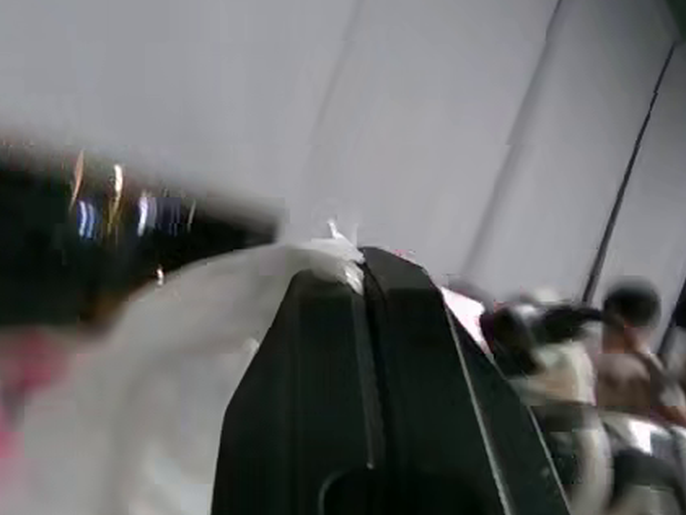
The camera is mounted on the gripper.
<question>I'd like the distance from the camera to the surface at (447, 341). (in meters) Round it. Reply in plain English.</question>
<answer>The surface at (447, 341) sits about 0.07 m away.</answer>
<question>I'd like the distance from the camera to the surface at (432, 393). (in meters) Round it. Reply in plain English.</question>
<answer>The surface at (432, 393) sits about 0.07 m away.</answer>
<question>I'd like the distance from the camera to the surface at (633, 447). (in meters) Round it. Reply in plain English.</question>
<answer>The surface at (633, 447) sits about 0.35 m away.</answer>
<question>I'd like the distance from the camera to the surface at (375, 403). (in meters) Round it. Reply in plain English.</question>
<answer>The surface at (375, 403) sits about 0.06 m away.</answer>
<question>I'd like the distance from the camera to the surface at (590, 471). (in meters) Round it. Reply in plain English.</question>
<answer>The surface at (590, 471) sits about 0.33 m away.</answer>
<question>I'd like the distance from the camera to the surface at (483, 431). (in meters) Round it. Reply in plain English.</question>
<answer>The surface at (483, 431) sits about 0.06 m away.</answer>
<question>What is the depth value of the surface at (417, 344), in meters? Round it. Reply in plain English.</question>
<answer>I'd say 0.07 m.</answer>
